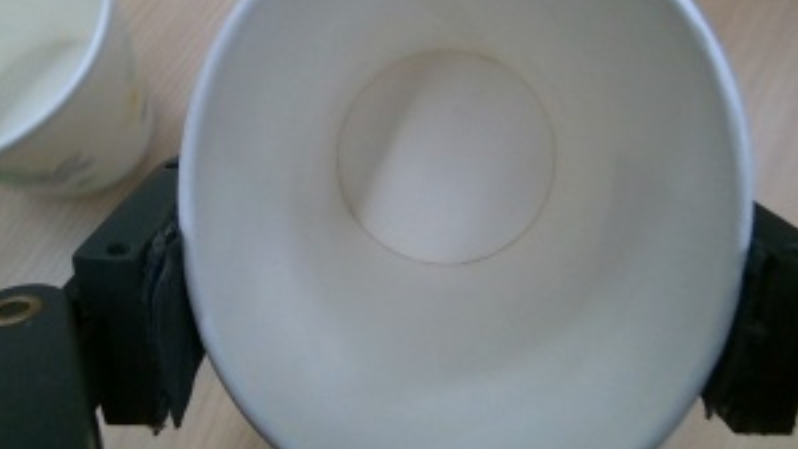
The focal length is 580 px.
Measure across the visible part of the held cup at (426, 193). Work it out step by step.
Physical size: about 7.5 cm
Opposite edges: (180, 193), (751, 193)
Size in pixels = 751 - 180 = 571 px
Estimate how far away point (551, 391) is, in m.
0.087
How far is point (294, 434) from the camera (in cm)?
7.8
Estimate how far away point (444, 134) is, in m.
0.127
